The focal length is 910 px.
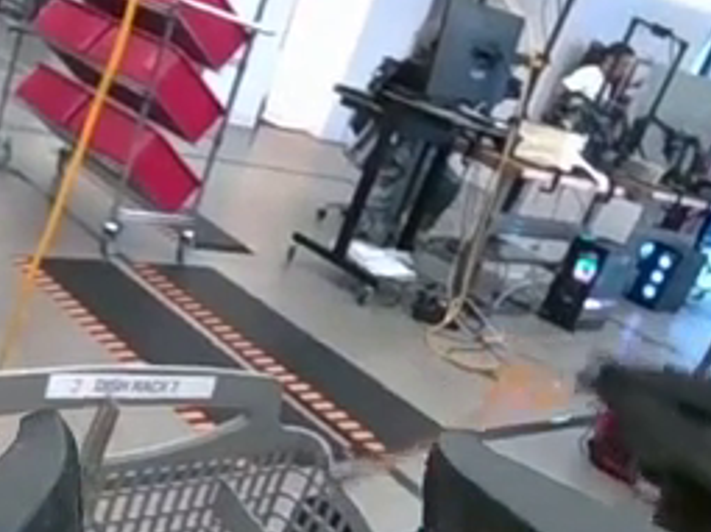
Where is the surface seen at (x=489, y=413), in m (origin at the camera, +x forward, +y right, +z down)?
(3.420, 0.469, 0.542)

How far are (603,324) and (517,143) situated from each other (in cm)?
131.9

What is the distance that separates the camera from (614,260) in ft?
16.595

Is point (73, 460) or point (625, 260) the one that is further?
point (625, 260)

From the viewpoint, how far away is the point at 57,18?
375.2 centimetres

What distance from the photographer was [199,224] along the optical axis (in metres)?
4.254

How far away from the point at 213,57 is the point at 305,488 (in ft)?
10.271

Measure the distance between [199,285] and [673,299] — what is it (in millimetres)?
2898

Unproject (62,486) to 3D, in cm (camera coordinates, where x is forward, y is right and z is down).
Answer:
(8.5, -2.9, 2.2)

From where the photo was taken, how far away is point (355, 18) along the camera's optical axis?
540.4cm

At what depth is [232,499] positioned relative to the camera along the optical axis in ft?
1.615

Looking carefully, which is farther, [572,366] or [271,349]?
[572,366]

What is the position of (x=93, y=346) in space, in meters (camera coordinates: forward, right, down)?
(2.734, -0.818, 0.251)

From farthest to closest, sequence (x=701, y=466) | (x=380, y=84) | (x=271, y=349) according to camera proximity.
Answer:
(x=380, y=84) → (x=271, y=349) → (x=701, y=466)

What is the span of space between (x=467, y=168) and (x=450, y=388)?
4.426 feet

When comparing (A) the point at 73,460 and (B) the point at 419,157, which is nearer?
(A) the point at 73,460

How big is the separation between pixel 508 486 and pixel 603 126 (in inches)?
200.28

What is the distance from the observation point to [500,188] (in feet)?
14.138

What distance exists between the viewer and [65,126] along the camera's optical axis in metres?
3.710

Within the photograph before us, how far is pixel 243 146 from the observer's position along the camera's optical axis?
536.0 cm

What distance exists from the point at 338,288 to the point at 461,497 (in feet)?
13.476

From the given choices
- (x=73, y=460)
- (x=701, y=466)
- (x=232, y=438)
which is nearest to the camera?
(x=73, y=460)

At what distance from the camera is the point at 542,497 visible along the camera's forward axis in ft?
0.295
